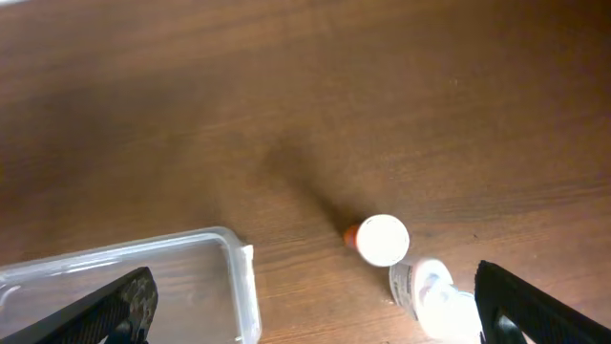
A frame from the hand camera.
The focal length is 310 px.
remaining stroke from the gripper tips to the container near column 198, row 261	8 inches.
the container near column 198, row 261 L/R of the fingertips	Left.
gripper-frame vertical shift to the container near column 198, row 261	Down: 7 inches.
